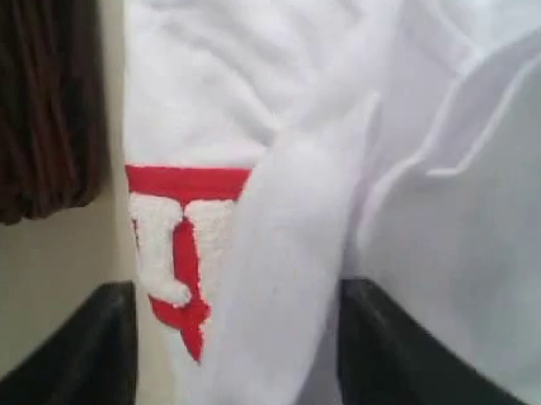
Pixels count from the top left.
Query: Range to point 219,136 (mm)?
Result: around 220 mm
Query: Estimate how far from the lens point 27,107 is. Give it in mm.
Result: around 266 mm
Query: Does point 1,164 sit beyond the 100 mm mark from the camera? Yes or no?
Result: yes
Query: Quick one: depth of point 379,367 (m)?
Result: around 0.104 m
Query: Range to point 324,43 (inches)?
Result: around 7.8 in
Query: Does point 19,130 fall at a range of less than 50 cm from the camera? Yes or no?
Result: yes
